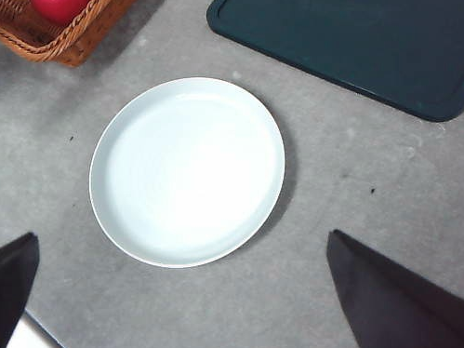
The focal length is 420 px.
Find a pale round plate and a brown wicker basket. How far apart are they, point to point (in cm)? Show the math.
Pale round plate: at (187, 169), depth ~ 39.7 cm
Brown wicker basket: at (78, 25), depth ~ 43.6 cm
Difference across the image ~ 18.6 cm
Depth difference = 43.6 - 39.7 = 3.9 cm
Distance = sqrt(difference across the image**2 + depth difference**2) = sqrt(18.6**2 + 3.9**2) = 19.0 cm
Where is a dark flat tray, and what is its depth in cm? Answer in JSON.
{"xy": [352, 15], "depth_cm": 41.6}
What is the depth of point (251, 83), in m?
0.420
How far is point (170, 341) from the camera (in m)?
0.341
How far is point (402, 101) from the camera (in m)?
0.363
